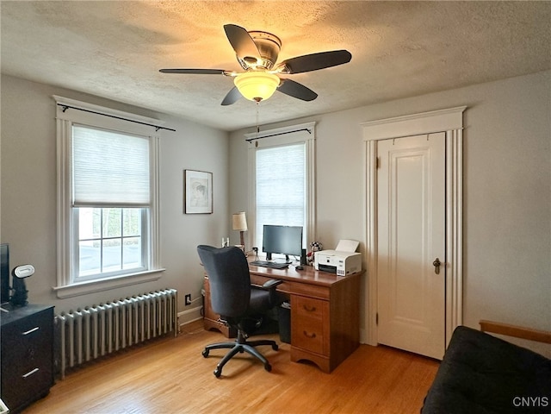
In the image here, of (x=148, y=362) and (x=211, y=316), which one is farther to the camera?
(x=211, y=316)

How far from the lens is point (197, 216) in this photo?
155 inches

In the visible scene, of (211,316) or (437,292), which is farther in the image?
(211,316)

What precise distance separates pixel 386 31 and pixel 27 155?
285 centimetres

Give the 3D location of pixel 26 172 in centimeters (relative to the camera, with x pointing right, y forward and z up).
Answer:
(-204, 253, 29)

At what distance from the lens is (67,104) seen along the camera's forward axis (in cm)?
274

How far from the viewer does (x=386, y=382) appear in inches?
99.3

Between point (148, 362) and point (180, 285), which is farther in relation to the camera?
point (180, 285)

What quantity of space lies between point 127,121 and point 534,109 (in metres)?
3.63

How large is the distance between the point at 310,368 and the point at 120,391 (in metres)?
1.54

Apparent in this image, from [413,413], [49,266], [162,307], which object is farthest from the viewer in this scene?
[162,307]

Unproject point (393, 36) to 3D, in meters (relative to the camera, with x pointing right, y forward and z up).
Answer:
(0.71, 1.87, 1.03)

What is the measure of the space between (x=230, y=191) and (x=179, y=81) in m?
1.98

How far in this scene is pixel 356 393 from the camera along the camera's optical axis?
236 cm

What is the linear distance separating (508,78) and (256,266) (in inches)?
110

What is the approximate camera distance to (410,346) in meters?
2.98

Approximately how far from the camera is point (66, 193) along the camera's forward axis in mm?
2750

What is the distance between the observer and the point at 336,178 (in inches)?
134

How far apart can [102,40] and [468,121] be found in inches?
113

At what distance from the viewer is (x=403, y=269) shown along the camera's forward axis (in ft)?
9.87

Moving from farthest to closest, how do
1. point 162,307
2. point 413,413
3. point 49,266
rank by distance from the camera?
point 162,307 > point 49,266 > point 413,413

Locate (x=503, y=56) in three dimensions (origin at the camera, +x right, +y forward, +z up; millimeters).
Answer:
(1570, 2129, 1036)

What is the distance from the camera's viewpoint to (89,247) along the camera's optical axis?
298 centimetres
